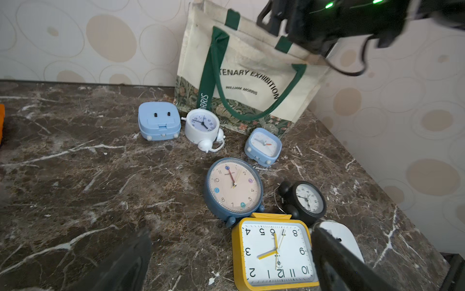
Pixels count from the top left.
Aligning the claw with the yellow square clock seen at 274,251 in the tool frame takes 0.076 m right and 0.192 m down.
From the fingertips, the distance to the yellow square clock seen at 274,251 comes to 0.234 m.
